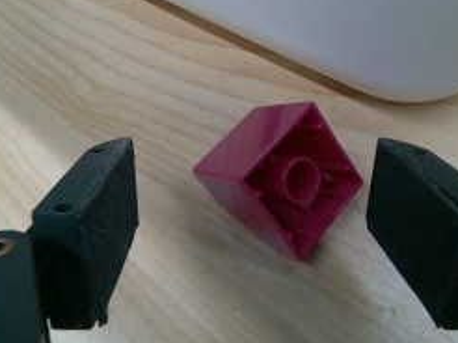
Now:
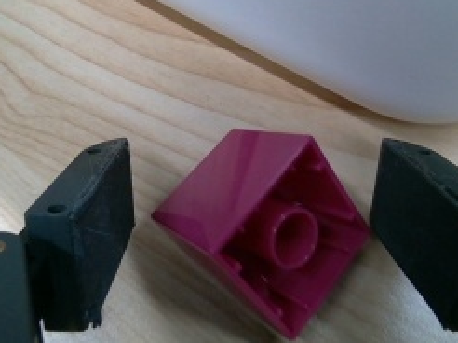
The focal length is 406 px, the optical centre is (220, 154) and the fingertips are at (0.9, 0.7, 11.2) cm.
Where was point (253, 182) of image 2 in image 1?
[268, 137]
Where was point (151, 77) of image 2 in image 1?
[190, 74]
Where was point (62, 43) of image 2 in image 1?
[118, 50]
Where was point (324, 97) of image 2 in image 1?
[330, 87]
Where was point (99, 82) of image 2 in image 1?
[148, 79]
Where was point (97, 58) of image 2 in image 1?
[146, 61]
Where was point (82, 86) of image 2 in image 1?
[135, 82]
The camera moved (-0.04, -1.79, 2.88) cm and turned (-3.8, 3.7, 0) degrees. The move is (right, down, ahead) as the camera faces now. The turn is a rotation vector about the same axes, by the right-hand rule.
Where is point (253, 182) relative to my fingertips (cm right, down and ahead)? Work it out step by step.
Match in image 1: (268, 137)
Lens distortion: small
With the camera's turn undone = (268, 137) rotated by (3.8, -3.7, 0) degrees = (242, 110)
Disparity in y = 110 - 182 = -72 px
Pixels from centre = 110 - 154 = -44 px
Depth = (focal length * move down - pixels from centre * move ahead) / disparity = (406 * (-1.79) - (-44) * 2.88) / (-72) = (-726.74 - (-126.72)) / (-72) = -600.02 / (-72) = 8.3 cm
Right of the camera = (x - centre x) * depth / focal length = (253 - 220) * 8.3 / 406 = 0.7 cm
Down from the camera = (y - centre y) * depth / focal length = (182 - 154) * 8.3 / 406 = 0.6 cm
Offset = (right, down, depth) - fingertips = (0.7, 0.6, 8.3) - (0.9, 0.7, 11.2) = (-0.2, -0.1, -2.9) cm
Between the fingers? maybe
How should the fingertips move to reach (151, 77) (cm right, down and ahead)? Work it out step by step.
Match in image 1: (190, 74)
Lens distortion: small
With the camera's turn undone = (190, 74) rotated by (3.8, -3.7, 0) degrees = (163, 45)
Disparity in y = 45 - 77 = -32 px
Pixels from centre = 45 - 154 = -109 px
Depth = (focal length * move down - pixels from centre * move ahead) / disparity = (406 * (-1.79) - (-109) * 2.88) / (-32) = (-726.74 - (-313.92)) / (-32) = -412.82 / (-32) = 12.9 cm
Right of the camera = (x - centre x) * depth / focal length = (151 - 220) * 12.9 / 406 = -2.2 cm
Down from the camera = (y - centre y) * depth / focal length = (77 - 154) * 12.9 / 406 = -2.4 cm
Offset = (right, down, depth) - fingertips = (-2.2, -2.4, 12.9) - (0.9, 0.7, 11.2) = (-3.1, -3.1, 1.7) cm
Between the fingers? no
